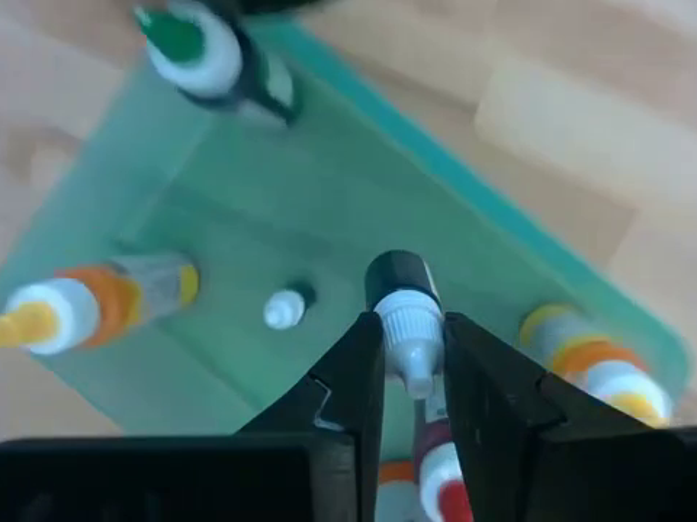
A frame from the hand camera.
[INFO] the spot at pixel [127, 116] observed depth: 0.270m
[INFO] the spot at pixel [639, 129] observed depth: 0.229m
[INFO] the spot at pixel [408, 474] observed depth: 0.261m
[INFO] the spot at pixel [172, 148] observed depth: 0.268m
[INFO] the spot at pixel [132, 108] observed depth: 0.269m
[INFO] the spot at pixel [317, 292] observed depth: 0.265m
